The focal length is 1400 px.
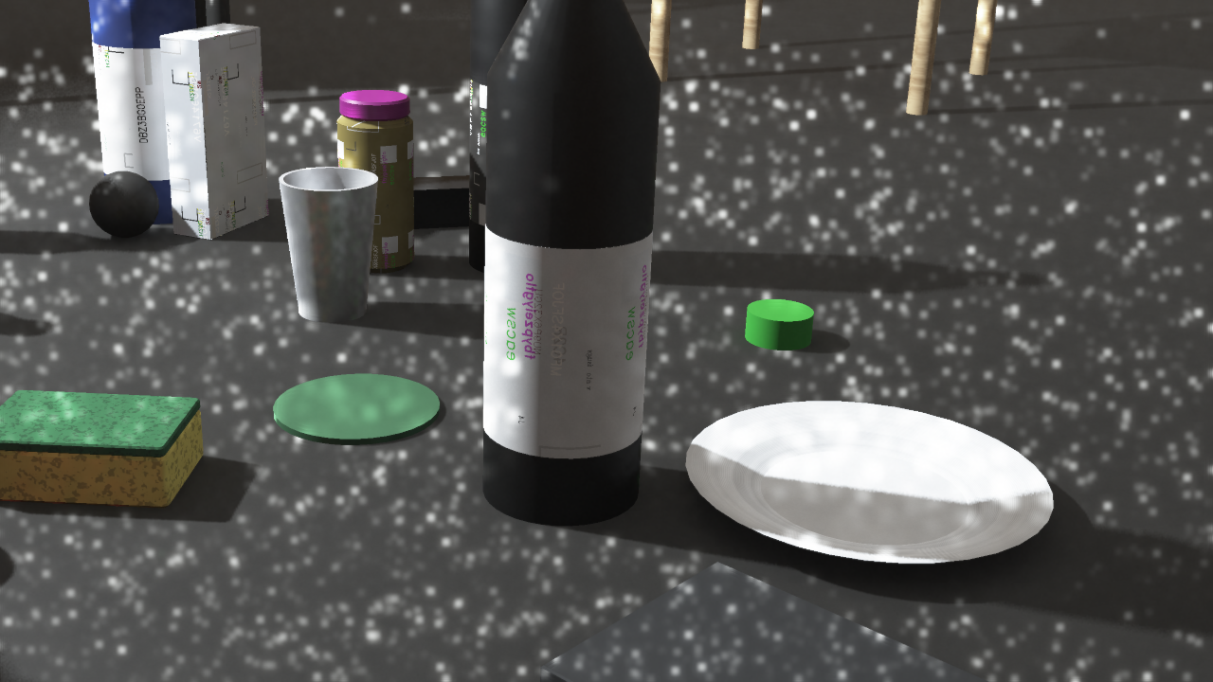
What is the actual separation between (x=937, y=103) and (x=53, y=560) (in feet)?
4.942

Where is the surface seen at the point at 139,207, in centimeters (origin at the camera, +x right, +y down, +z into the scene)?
(-39.3, -11.2, 117.6)

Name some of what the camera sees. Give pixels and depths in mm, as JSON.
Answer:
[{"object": "plate", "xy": [869, 481], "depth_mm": 805}, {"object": "cylinder", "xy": [779, 324], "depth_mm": 1003}]

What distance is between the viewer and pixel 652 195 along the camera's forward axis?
2.355 feet

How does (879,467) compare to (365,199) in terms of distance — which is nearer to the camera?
(879,467)

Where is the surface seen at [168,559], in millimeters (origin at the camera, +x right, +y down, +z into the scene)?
(-220, 109, 700)

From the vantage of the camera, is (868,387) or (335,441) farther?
(868,387)

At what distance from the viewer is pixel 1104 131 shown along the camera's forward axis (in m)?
1.803

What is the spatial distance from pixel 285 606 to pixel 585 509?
16.8cm

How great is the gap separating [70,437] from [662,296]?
50.2 centimetres

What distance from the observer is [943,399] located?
3.072 ft

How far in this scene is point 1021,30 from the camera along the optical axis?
267.4 cm

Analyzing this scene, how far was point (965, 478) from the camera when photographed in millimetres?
807

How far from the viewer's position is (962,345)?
1036 millimetres

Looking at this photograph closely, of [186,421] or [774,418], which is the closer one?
[186,421]

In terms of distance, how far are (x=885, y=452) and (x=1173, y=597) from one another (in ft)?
0.627

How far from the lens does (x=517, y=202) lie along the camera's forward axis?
0.694m

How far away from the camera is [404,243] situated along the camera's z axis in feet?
3.726
